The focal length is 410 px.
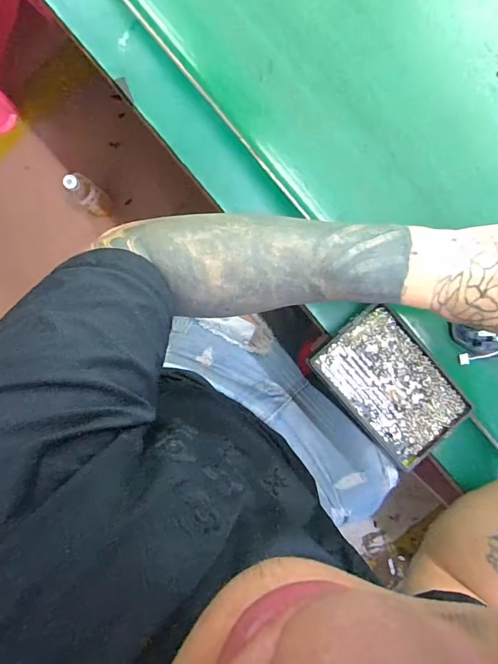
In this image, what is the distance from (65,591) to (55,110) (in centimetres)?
127.3

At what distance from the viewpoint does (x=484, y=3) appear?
38.3 cm

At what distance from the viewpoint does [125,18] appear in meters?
0.36

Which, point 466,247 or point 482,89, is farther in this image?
point 482,89

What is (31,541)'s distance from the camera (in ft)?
0.45

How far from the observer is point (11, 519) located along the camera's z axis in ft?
0.45

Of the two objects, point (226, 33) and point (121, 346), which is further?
point (226, 33)

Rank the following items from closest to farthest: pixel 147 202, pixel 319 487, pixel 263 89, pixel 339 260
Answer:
pixel 339 260, pixel 263 89, pixel 319 487, pixel 147 202

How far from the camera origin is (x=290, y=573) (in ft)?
0.36

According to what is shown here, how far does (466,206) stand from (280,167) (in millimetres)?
185

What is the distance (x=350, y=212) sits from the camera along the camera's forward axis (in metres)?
0.39

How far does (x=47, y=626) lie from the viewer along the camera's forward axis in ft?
0.42

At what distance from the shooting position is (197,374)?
51.2 centimetres

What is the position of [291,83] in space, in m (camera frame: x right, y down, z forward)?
(0.038, -0.227, 0.378)

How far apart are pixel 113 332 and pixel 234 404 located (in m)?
0.28

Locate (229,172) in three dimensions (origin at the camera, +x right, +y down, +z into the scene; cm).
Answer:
(-1.8, -14.8, 38.3)

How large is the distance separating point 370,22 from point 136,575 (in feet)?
1.53

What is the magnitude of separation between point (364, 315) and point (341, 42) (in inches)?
9.88

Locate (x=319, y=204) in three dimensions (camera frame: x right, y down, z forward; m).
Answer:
(0.066, -0.120, 0.388)

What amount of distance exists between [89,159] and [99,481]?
122.6cm

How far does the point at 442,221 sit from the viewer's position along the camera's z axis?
40.1 cm

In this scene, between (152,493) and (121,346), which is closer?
(152,493)

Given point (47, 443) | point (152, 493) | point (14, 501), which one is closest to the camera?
point (14, 501)
